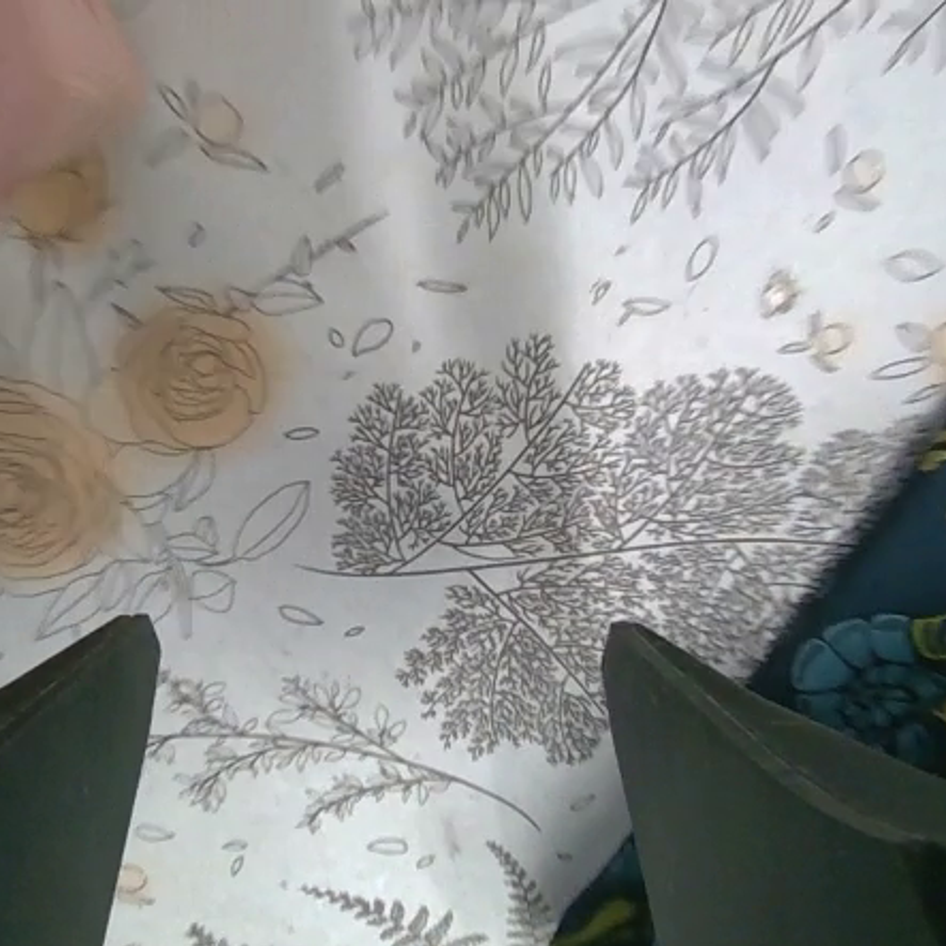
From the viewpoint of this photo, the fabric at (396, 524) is 17.7 cm away.
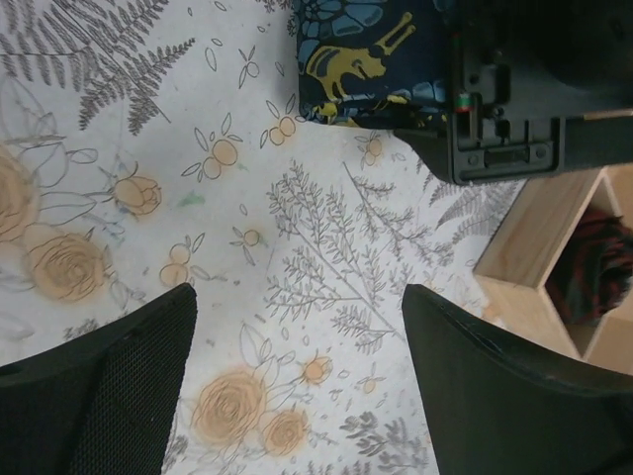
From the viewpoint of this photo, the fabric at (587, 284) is 28.6 cm away.
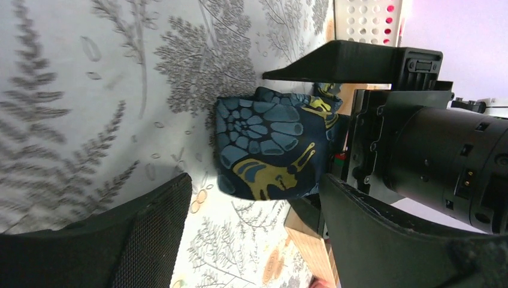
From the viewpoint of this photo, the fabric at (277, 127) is 14.7 cm away.
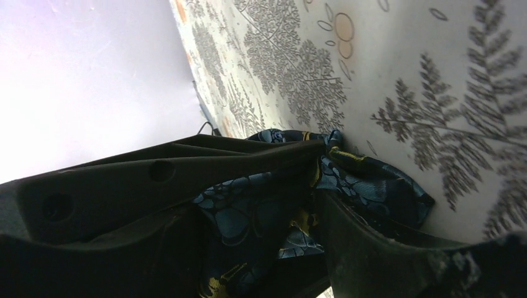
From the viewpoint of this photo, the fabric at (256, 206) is 11.5 cm away.
